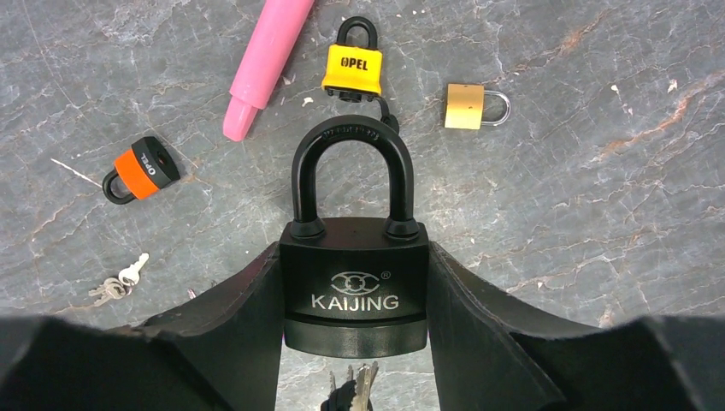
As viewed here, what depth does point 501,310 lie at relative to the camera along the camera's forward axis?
80 mm

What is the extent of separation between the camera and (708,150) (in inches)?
12.69

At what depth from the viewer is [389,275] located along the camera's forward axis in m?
0.128

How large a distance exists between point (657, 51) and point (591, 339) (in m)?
0.379

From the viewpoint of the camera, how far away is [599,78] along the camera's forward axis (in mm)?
316

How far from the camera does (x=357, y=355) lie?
0.444 feet

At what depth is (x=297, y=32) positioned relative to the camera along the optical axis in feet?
0.993

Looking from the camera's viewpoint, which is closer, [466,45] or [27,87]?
[466,45]

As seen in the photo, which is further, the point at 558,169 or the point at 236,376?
the point at 558,169

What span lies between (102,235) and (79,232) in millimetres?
23

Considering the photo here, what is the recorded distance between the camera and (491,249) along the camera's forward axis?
0.348 metres

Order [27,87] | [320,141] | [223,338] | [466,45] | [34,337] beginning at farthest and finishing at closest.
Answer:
[27,87]
[466,45]
[320,141]
[223,338]
[34,337]

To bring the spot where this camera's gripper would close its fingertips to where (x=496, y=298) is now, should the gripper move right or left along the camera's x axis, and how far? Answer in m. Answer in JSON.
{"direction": "right", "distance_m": 0.034}

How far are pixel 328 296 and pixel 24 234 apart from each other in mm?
404

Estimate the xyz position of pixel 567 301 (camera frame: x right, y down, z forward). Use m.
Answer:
(0.199, 0.092, 0.354)

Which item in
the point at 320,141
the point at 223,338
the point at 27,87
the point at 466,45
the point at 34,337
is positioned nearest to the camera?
the point at 34,337

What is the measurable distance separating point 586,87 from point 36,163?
1.687ft

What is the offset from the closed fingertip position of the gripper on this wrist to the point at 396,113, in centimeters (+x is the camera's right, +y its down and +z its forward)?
(3.3, -10.0, 18.0)

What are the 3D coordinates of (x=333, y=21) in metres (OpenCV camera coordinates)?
(-0.024, -0.160, 0.318)

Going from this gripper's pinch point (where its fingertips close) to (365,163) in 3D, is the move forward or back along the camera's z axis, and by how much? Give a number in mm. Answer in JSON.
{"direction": "forward", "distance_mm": 190}

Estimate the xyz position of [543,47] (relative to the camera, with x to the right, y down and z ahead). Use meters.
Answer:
(0.156, -0.136, 0.313)

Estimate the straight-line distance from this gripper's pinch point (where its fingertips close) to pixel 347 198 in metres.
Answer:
0.198

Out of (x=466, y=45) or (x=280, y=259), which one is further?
(x=466, y=45)

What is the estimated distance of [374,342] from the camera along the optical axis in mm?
134

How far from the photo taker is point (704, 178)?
327 millimetres

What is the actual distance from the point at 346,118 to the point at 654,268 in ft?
1.207

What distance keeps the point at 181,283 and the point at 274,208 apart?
0.125 m
